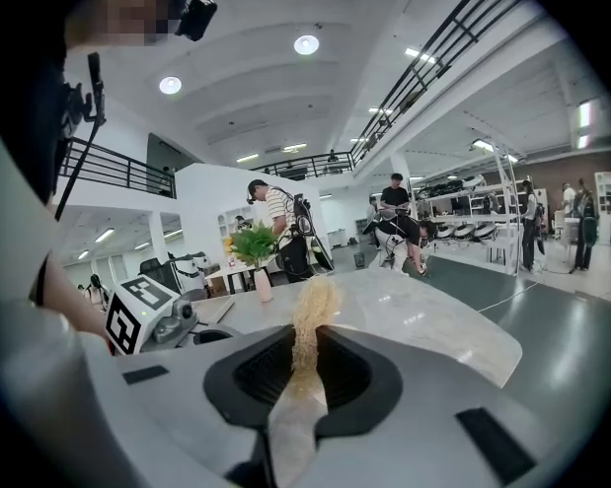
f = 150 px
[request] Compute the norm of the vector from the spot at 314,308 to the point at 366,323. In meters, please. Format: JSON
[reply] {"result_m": 0.28}
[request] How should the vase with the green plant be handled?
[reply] Grip the vase gently and keep it upright so that it doesn't tip over.
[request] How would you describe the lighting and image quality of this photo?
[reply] The room is brightly lit, but the wide fisheye view bends the scene and leaves dark corners.
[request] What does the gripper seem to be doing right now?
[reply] Holding or picking up an object
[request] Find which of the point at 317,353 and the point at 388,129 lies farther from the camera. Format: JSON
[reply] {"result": "point at 388,129"}
